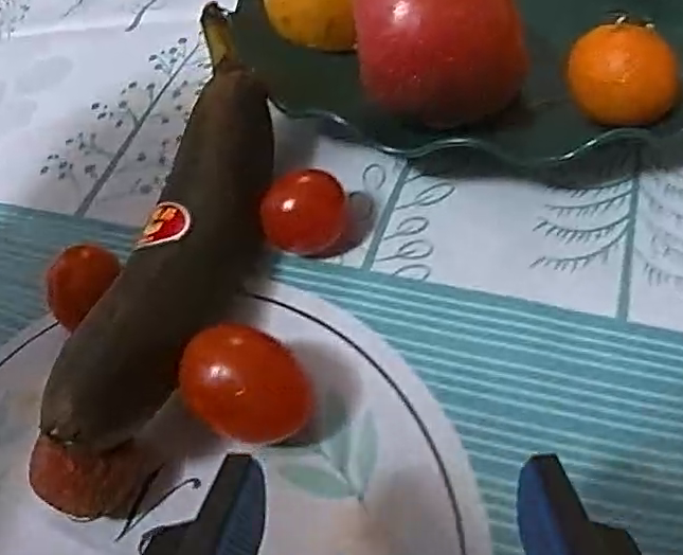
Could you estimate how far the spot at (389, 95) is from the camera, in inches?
7.9 inches.
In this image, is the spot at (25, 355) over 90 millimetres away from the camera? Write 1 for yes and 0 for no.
1
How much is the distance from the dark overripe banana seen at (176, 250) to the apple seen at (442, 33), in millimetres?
101 millimetres.
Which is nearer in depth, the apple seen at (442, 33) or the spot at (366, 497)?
The spot at (366, 497).
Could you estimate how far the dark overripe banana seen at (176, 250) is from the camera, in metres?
0.181 metres.
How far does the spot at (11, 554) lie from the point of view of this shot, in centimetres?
16.8 centimetres.
